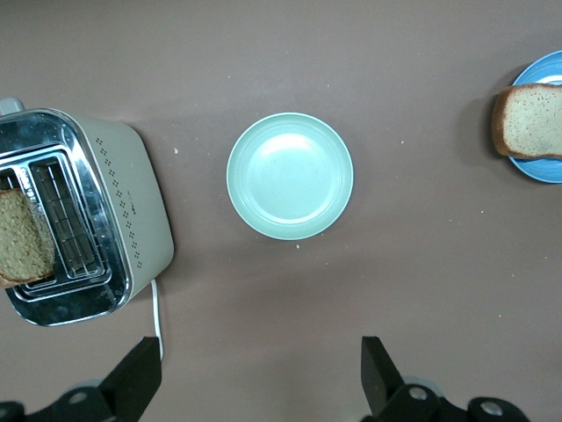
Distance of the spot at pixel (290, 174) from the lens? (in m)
0.547 meters
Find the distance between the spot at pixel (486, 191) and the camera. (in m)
0.555 meters
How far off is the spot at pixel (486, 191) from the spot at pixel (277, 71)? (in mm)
389 millimeters
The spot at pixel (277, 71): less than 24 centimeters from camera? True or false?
False
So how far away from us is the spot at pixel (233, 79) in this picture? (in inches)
20.8 inches
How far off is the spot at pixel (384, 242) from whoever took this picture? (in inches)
22.5 inches
